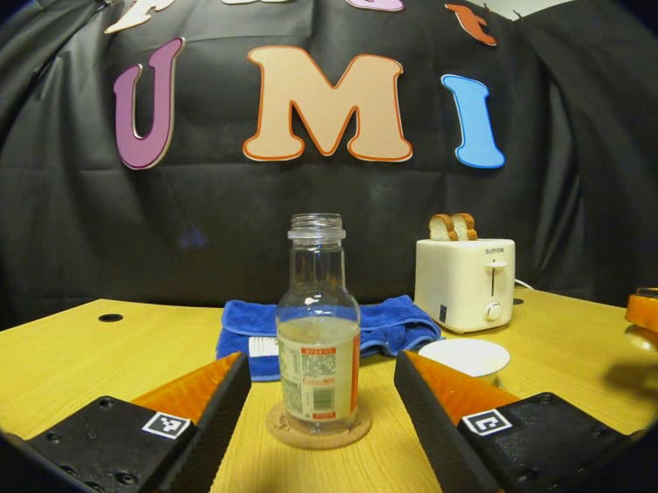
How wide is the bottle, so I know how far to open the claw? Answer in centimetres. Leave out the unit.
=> 6.1
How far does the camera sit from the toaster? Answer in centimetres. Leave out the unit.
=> 38.6
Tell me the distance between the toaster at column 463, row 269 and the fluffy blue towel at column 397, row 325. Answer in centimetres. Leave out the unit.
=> 14.1
